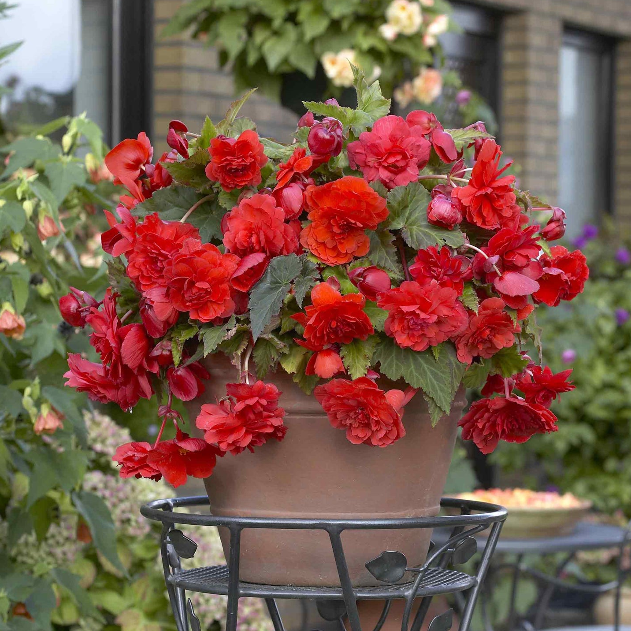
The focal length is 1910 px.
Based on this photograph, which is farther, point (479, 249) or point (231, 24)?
point (231, 24)

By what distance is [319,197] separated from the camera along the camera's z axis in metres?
2.05

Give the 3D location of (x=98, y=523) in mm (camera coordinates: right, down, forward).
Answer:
(-372, 358, 3277)

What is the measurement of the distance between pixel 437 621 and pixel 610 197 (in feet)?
26.9

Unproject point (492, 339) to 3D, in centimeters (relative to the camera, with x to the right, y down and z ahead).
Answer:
(19, 3, 206)

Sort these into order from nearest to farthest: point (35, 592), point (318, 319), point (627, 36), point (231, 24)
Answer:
point (318, 319)
point (35, 592)
point (231, 24)
point (627, 36)

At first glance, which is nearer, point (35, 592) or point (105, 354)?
point (105, 354)

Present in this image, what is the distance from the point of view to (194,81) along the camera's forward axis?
245 inches

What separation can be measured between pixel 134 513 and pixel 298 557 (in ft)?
5.65

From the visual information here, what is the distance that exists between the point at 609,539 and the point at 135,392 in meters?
2.62

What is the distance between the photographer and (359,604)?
2.41 m

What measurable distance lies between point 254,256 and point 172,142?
0.22 m

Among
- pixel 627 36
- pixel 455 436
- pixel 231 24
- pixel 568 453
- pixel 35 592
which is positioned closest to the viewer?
pixel 455 436

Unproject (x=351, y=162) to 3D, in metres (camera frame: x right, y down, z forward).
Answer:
(0.04, -0.17, 2.16)

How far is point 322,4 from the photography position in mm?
5380

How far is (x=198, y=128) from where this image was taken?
613cm

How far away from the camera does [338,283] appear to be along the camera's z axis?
2.04 metres

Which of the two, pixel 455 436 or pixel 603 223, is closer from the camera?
pixel 455 436

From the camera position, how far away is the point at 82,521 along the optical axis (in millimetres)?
3589

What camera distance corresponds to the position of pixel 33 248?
2999 mm

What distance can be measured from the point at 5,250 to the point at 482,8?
540 centimetres

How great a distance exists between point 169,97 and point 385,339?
13.9 ft

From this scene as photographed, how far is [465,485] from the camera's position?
636 centimetres
